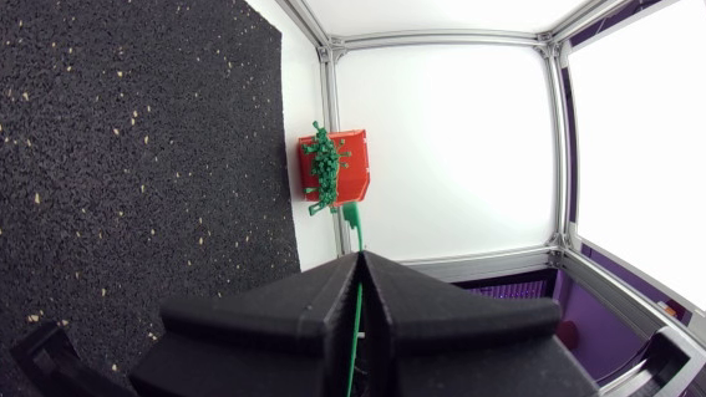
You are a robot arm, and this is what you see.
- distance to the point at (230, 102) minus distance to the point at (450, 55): -45.4 centimeters
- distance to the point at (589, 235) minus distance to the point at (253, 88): 28.0 centimeters
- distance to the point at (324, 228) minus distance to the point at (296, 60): 16.2 centimeters
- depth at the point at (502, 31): 68.7 centimeters
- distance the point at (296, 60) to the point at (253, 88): 27.2 centimeters
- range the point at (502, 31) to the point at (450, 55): 20.3 centimeters
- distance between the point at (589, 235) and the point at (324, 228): 80.5 centimeters
